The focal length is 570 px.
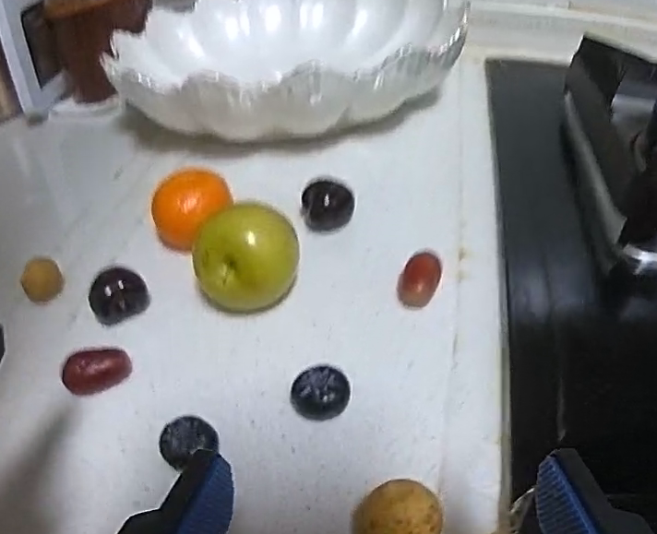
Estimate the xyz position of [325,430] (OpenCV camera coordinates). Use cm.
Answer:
(-0.2, 6.2, 21.0)

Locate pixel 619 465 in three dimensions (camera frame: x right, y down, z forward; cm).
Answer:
(10.3, 7.0, 17.4)

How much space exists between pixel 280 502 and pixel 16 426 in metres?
0.130

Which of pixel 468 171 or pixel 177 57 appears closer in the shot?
pixel 468 171

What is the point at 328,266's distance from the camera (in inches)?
11.20

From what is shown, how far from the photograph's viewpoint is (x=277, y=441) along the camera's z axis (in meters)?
0.208

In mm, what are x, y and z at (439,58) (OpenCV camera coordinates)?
(71, -139, 354)

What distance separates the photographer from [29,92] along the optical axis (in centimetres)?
45.8

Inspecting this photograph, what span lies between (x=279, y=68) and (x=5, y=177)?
0.842 feet

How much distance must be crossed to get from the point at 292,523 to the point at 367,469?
3.4 centimetres

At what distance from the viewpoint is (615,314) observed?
0.234 metres

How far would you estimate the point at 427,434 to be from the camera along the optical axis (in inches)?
8.01

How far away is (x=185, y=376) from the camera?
237mm

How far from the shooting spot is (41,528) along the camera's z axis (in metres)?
0.183

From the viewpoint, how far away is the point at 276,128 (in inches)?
14.04

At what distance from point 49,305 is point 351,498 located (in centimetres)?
19.6

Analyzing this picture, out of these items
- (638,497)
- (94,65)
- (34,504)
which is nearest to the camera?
(638,497)

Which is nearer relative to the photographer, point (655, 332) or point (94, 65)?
point (655, 332)

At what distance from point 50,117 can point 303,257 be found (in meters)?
0.364

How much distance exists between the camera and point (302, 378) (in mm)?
215

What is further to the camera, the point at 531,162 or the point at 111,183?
the point at 111,183

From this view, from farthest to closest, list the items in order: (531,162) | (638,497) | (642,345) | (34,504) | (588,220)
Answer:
(531,162), (588,220), (642,345), (34,504), (638,497)

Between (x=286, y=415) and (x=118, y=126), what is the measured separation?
33.7 cm
